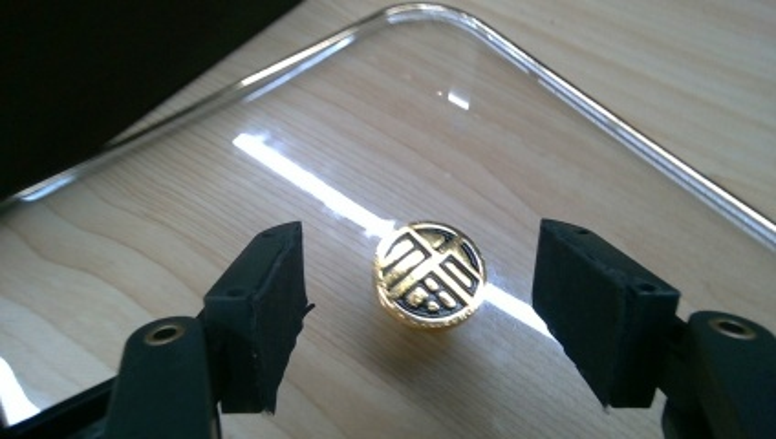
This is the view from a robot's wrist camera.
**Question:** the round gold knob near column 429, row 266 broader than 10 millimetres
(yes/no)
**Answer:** Yes.

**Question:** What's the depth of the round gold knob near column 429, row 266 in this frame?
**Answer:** I'd estimate 11.9 centimetres.

